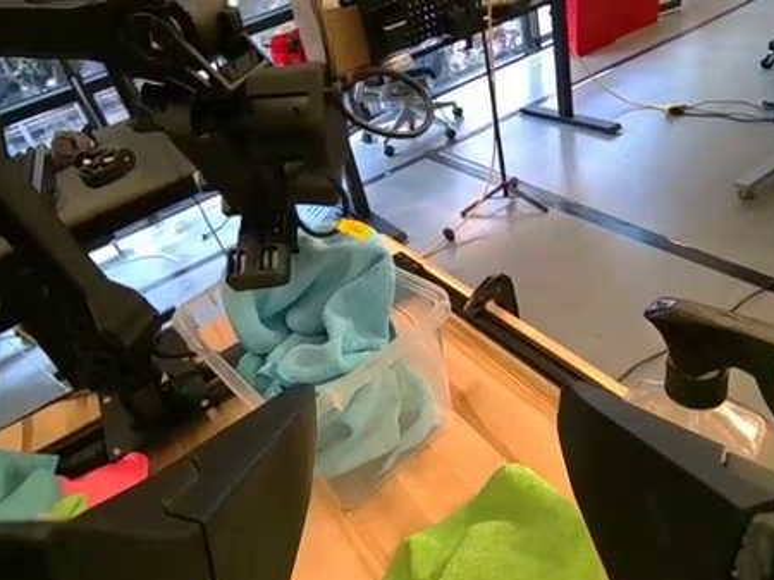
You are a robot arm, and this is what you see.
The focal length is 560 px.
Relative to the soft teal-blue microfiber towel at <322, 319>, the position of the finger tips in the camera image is lower.
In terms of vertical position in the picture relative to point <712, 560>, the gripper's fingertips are further up.
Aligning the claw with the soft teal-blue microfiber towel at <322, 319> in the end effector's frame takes 7.4 cm to the left and 12.9 cm down.
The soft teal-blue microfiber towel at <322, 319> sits 40.1 cm from the gripper's fingertips.
